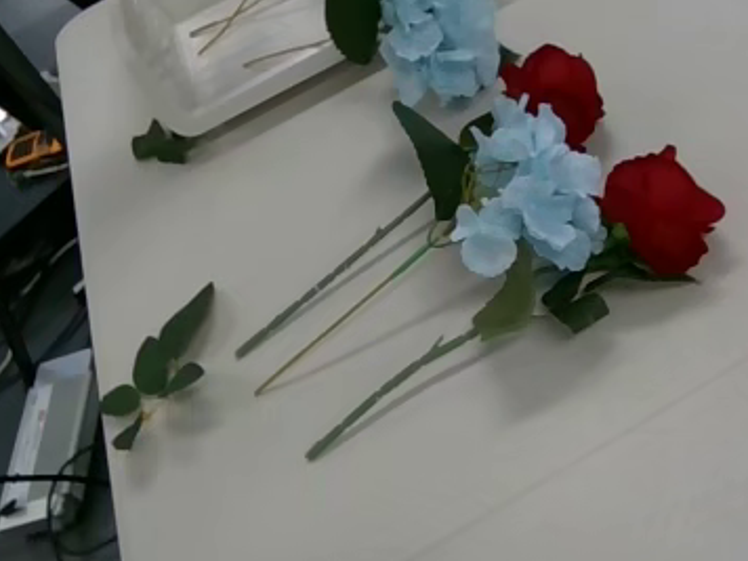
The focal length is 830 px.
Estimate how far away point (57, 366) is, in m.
1.654
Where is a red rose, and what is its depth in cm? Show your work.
Pixel: (660, 209)
Edges: (622, 165), (703, 253)
Size in pixels = √((703 − 622)² + (253 − 165)²) = 120 px
Actual size ≈ 7.6 cm
Depth = focal length × actual size / size in pixels = 830 × 7.6 / 120 = 52.6 cm
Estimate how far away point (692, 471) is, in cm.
45.4
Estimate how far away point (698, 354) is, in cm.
49.8
